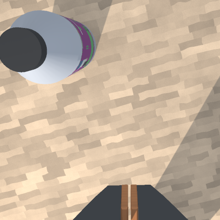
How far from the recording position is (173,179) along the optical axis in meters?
0.40

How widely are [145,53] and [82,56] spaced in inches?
4.54

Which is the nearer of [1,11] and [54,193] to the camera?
[1,11]

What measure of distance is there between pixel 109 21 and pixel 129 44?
37 millimetres

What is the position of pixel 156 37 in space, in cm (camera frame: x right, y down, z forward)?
(5.9, -9.2, 35.8)

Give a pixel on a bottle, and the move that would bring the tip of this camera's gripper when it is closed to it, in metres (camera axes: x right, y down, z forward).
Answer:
(45, 46), offset (-0.053, -0.080, 0.098)

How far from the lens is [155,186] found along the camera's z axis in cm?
40.6

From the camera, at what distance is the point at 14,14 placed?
366 millimetres

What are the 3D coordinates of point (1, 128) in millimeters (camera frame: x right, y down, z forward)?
(-145, 24, 402)

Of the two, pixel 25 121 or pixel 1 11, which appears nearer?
pixel 1 11

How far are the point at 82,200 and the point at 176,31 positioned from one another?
26.8cm

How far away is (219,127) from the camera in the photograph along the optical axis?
1.243 feet

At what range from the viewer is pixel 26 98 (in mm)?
390

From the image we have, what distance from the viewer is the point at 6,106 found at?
394 millimetres

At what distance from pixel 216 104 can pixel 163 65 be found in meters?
0.09

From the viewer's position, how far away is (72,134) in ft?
1.30

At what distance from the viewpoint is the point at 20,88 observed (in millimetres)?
387
